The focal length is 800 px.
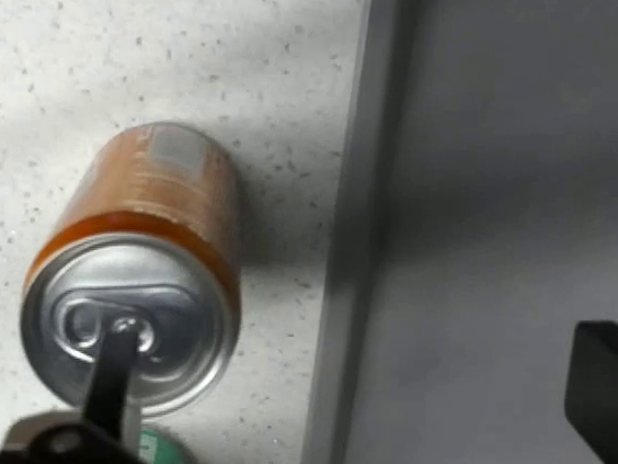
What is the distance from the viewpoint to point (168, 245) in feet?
0.60

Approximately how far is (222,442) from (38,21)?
183 mm

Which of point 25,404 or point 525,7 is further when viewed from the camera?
point 25,404

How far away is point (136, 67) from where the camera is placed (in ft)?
0.90

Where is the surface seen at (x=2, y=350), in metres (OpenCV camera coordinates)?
(-0.123, 0.048, 0.309)

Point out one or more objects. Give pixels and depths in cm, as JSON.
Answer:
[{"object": "orange fanta can", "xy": [163, 177], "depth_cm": 21.7}]

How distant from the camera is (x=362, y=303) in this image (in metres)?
0.30

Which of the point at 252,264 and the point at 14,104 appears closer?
the point at 14,104

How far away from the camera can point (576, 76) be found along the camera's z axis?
0.29 meters

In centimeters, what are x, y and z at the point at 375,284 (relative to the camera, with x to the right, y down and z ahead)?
(2.4, 2.0, 30.8)

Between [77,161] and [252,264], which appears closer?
[77,161]

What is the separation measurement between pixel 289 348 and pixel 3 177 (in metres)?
0.13

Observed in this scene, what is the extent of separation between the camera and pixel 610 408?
0.490 feet

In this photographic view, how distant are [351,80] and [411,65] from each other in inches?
0.80

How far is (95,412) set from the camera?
123 millimetres

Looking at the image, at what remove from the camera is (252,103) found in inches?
11.09

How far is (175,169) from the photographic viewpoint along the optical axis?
0.746ft
